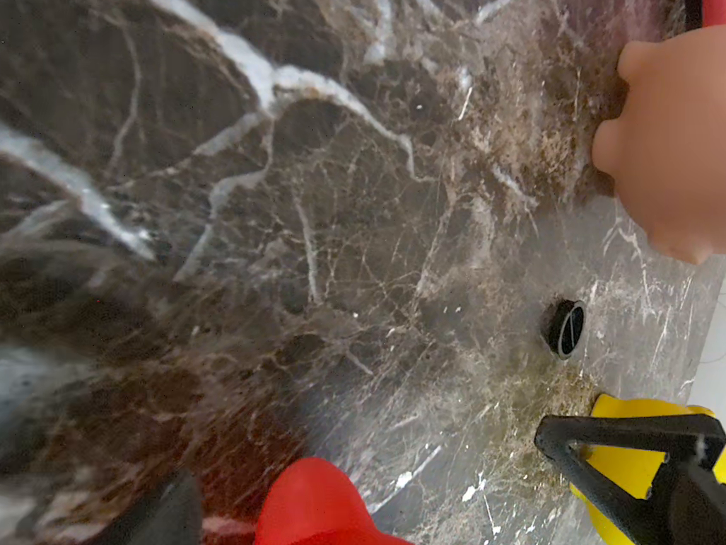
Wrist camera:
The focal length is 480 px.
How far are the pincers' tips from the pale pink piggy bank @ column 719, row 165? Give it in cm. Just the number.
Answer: 20
